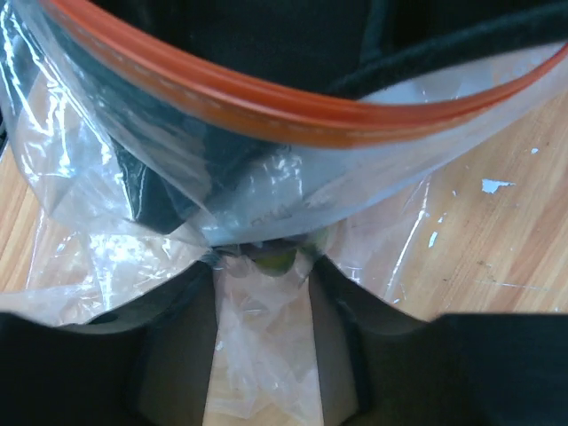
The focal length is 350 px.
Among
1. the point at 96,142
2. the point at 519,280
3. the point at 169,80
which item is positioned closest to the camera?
the point at 169,80

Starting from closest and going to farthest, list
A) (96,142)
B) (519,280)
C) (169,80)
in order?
(169,80) < (96,142) < (519,280)

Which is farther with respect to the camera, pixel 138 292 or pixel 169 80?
pixel 138 292

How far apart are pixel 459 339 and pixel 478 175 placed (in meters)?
0.173

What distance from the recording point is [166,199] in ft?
0.303

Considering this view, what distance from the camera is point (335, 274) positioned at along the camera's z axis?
0.110 meters

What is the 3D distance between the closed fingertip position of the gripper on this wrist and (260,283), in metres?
0.034

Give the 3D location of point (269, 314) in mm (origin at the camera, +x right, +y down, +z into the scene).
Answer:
(-6, 54, 180)

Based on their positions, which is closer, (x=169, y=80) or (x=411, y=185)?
(x=169, y=80)

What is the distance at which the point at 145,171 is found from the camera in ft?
0.290

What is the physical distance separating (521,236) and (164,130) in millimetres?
192

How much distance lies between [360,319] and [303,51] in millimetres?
55

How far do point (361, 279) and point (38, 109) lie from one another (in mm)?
181

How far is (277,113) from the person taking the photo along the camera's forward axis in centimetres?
6.5

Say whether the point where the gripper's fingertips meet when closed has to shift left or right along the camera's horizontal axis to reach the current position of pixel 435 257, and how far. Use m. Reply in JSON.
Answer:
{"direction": "right", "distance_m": 0.088}

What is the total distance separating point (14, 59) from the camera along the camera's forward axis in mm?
160

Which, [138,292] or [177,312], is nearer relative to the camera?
[177,312]

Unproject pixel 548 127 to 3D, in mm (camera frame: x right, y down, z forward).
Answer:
(139, -43, 178)

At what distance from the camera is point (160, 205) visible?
0.095 m

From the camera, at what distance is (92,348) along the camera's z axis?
0.146ft

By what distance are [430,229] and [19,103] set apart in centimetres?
21.3

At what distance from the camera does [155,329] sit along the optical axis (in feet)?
0.215

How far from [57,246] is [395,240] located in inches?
6.77

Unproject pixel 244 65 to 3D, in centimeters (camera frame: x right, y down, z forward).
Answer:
(-0.7, -2.7, 6.4)

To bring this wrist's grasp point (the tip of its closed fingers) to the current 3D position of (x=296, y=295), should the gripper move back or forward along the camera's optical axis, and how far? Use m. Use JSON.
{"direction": "forward", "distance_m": 0.031}

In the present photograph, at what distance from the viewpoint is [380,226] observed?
17.9 centimetres

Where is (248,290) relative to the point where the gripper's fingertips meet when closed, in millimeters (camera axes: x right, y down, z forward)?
(-11, 22, 29)
